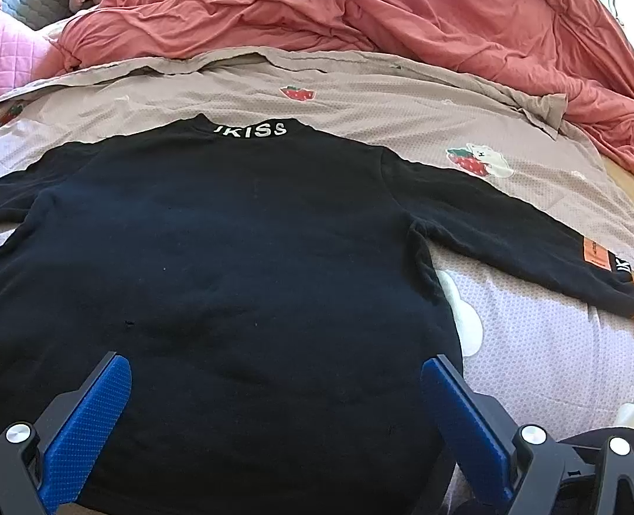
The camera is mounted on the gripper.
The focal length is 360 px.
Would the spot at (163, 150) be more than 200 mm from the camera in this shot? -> yes
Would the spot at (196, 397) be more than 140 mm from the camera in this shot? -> yes
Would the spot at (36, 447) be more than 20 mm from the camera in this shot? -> yes
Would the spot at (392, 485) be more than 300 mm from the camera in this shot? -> no
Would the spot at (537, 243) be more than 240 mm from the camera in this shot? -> yes
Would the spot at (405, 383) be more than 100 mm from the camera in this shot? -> yes
